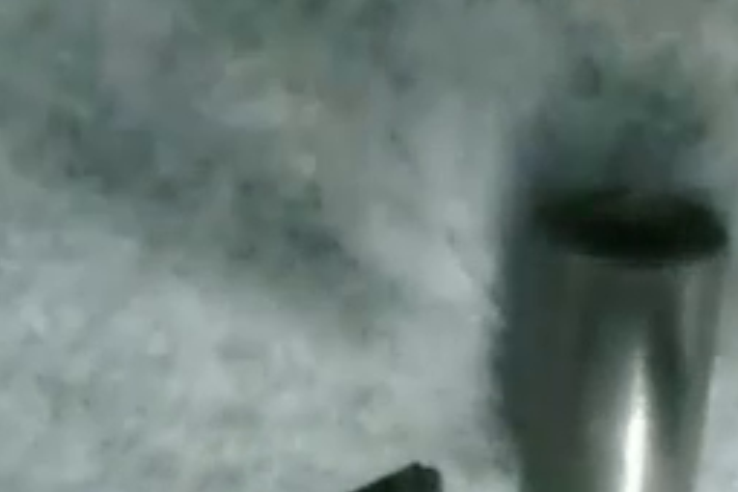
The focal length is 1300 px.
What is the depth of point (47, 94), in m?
0.12
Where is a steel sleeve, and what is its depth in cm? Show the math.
Pixel: (617, 354)
Endpoints: (494, 364), (707, 391)
Size in the image = √((707 - 494)² + (391 - 364)²) = 215 px
True size ≈ 2.1 cm
Distance from the camera = focal length · true size / size in the image = 1300 · 2.1 / 215 = 12.7 cm
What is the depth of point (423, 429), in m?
0.13
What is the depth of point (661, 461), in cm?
12.6
